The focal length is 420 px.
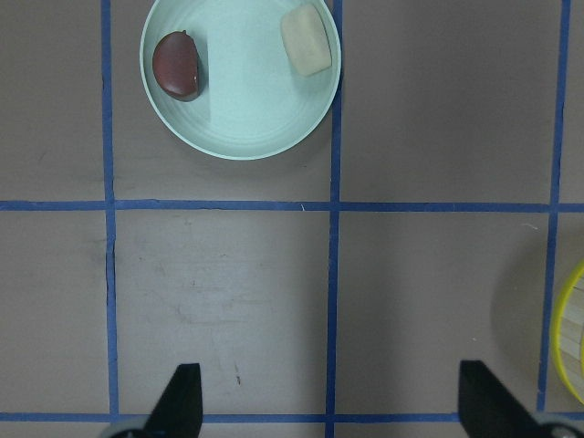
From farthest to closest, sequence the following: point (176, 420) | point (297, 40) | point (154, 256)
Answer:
1. point (154, 256)
2. point (297, 40)
3. point (176, 420)

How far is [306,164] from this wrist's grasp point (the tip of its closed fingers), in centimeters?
31.1

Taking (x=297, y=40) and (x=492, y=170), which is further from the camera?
(x=492, y=170)

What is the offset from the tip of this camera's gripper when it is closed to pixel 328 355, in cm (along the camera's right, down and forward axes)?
(2.4, 9.3, 30.6)

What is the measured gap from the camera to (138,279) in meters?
0.454

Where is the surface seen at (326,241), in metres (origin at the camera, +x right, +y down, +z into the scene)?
(0.033, 0.025, 0.456)

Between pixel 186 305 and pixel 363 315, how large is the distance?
19.3 cm

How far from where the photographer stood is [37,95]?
0.435m

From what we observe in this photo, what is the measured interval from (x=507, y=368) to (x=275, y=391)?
262 mm

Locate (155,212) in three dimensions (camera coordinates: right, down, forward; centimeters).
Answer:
(-14.9, -0.6, 44.9)

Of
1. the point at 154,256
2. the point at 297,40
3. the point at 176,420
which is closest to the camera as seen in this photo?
the point at 176,420

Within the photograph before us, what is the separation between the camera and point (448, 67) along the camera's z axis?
44.5 centimetres

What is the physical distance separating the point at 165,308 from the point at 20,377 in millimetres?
177

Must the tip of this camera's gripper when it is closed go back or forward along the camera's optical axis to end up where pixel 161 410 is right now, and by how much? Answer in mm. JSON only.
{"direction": "back", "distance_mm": 45}

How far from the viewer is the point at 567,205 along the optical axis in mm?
460

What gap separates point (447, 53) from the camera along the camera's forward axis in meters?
0.443

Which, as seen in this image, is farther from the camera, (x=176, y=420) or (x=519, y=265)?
(x=519, y=265)

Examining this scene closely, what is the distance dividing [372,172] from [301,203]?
0.083 m

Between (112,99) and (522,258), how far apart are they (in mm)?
471

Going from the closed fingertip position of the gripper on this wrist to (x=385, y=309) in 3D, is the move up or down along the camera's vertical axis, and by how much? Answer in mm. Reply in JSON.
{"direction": "down", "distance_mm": 42}

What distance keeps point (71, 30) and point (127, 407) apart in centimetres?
40.5

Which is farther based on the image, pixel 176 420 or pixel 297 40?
pixel 297 40

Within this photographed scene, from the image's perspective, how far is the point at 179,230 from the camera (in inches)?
17.75

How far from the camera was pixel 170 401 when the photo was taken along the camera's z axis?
4.74 inches

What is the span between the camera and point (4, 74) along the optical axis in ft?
1.419

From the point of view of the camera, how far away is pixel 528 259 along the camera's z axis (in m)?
0.463

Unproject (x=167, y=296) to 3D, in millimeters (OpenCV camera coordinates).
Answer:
(-139, 84, 456)
